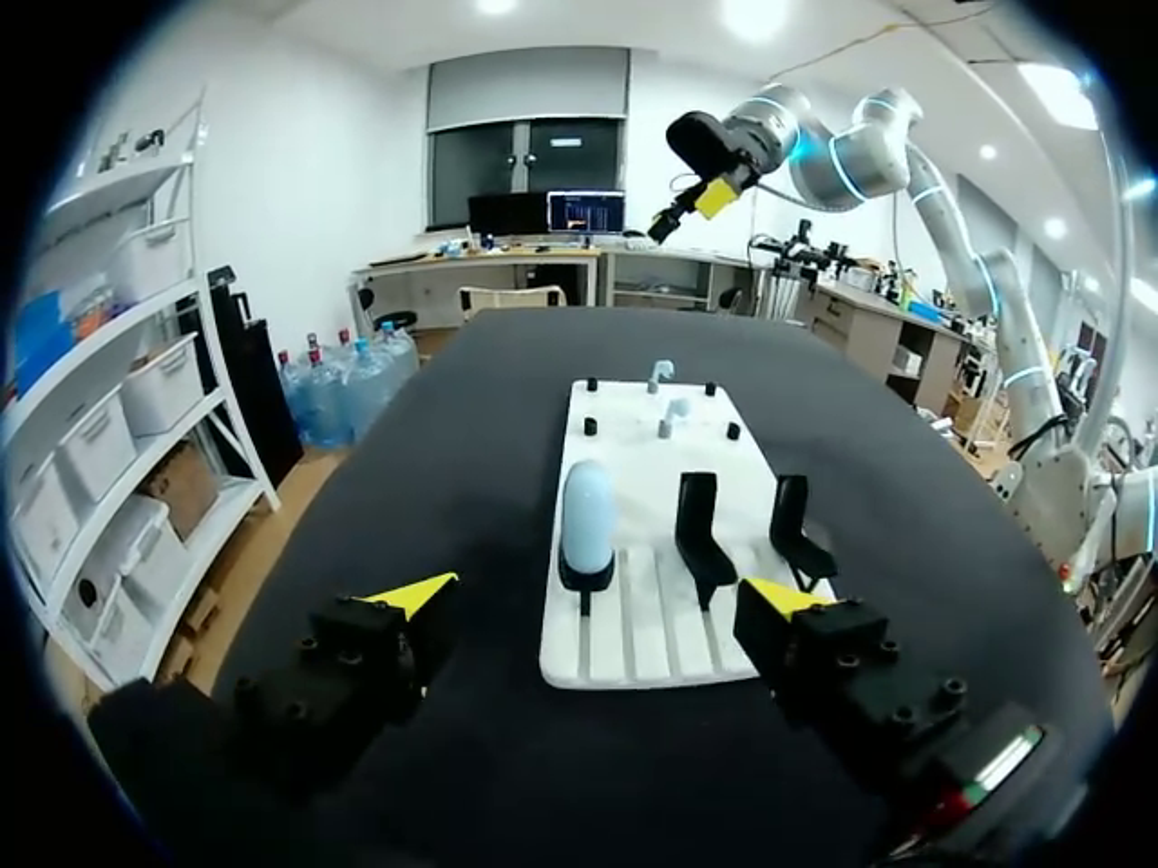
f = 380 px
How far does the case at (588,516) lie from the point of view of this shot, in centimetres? Roughly 16.3 cm.
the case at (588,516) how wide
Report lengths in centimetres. I'd say 2.3 cm.
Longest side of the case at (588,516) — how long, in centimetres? 5.1 cm.
